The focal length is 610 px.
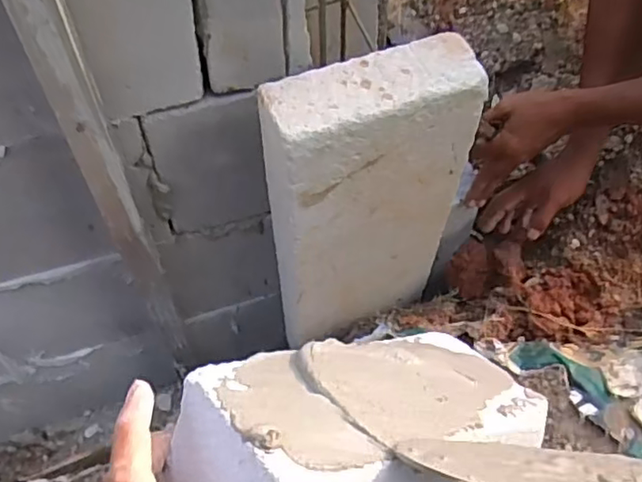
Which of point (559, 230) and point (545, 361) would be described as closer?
point (545, 361)

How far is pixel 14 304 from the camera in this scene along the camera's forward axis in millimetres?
717

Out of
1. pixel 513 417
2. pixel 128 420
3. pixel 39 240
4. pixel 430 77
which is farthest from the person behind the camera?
pixel 39 240

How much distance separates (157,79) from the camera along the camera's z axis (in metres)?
0.54

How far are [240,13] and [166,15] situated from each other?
5.9 cm

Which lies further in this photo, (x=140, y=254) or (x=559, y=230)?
(x=559, y=230)

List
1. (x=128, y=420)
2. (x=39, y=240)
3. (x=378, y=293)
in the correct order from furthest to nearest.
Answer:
(x=378, y=293) > (x=39, y=240) > (x=128, y=420)

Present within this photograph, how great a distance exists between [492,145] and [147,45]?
0.42 metres

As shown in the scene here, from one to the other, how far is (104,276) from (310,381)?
48.6cm

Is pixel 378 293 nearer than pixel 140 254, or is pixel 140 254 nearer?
pixel 140 254

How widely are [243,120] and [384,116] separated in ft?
0.49

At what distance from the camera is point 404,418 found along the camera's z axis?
1.011 ft

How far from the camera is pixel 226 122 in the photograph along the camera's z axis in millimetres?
590

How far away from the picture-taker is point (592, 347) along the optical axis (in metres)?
0.72

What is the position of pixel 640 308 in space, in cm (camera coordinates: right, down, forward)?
(40.9, 8.7, 76.4)

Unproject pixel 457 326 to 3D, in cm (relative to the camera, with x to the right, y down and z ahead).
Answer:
(17.5, 10.9, 77.3)

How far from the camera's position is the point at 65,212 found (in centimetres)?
61.3

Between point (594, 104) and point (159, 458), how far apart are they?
0.59 metres

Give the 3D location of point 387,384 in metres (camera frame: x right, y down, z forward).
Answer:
(0.037, 0.078, 0.334)

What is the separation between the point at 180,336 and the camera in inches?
32.85

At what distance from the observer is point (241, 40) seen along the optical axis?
0.53m

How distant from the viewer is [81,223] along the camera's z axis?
641mm

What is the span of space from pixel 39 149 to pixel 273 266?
0.36 m
